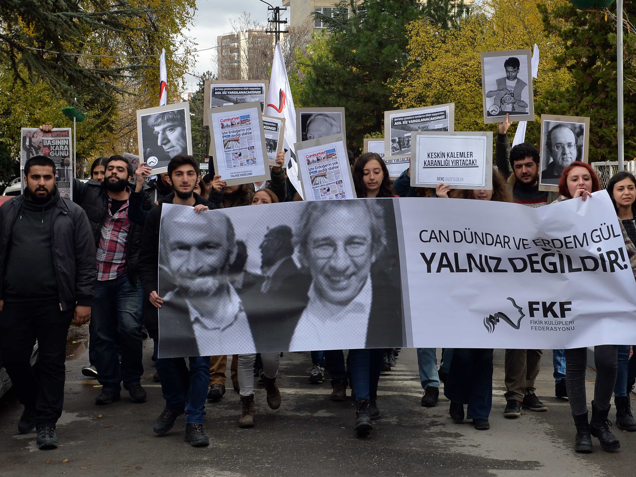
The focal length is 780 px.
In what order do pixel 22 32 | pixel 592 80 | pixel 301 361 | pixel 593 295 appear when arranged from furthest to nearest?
pixel 592 80
pixel 22 32
pixel 301 361
pixel 593 295

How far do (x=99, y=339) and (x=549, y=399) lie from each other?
152 inches

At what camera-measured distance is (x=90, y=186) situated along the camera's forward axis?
6898 millimetres

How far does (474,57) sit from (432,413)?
83.0 ft

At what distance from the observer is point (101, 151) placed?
37717 mm

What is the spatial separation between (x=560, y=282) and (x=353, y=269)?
4.61ft

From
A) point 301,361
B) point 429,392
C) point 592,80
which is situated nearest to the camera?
point 429,392

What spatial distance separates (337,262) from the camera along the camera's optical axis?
5.43 metres

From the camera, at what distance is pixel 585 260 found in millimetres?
5281

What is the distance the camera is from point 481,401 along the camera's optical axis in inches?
226

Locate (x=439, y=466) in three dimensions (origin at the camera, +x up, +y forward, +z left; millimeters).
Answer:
(-1424, 4891, -763)

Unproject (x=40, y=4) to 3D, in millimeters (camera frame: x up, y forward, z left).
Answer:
(3840, 12812, 4550)

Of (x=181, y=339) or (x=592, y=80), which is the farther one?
(x=592, y=80)

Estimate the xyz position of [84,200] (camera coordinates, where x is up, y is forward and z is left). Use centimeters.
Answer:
(34, 691, 207)

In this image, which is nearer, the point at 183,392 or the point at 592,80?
the point at 183,392

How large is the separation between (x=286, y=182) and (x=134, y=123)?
41126 millimetres

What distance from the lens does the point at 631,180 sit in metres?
5.57

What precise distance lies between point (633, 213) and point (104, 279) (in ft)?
13.9

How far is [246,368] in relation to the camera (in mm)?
5785

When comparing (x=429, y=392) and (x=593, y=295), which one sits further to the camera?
(x=429, y=392)

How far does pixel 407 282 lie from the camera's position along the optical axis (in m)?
5.36

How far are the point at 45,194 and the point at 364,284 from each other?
2315 mm

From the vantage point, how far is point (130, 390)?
670cm
